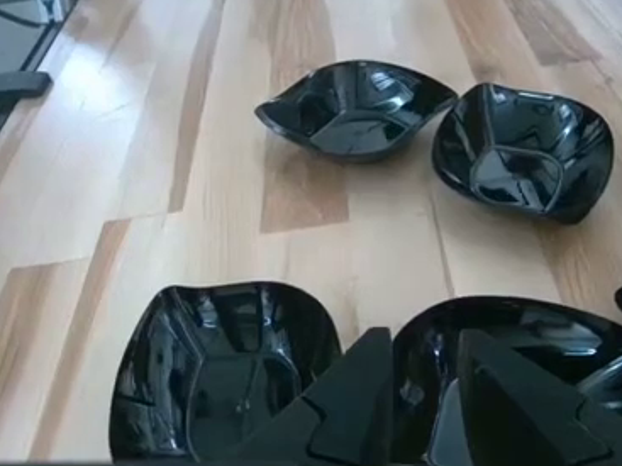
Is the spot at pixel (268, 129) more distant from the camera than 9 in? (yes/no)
yes
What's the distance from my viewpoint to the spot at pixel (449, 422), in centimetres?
approx. 18.0 cm
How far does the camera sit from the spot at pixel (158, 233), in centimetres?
approx. 29.5 cm
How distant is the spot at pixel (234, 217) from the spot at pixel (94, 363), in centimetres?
approx. 9.6 cm
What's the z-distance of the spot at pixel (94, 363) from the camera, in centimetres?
approx. 24.4 cm
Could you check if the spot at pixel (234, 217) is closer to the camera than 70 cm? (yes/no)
yes
